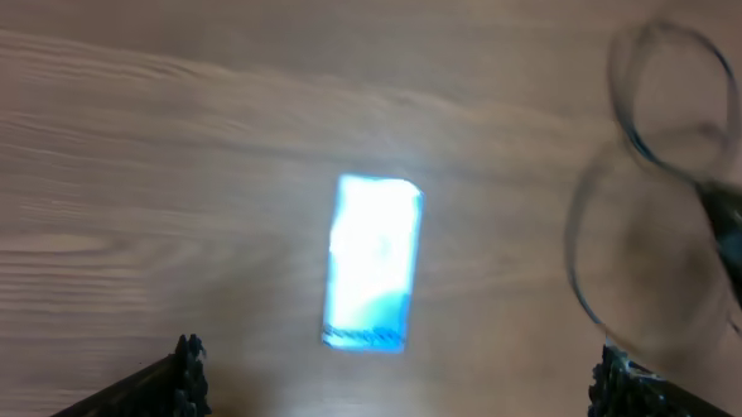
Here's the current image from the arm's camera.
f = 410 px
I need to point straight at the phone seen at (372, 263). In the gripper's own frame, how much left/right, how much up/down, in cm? Move 3.0 cm left and 13.0 cm down.
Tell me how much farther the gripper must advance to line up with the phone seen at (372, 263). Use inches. Around 10.4 in to go.
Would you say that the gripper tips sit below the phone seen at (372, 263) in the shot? Yes.
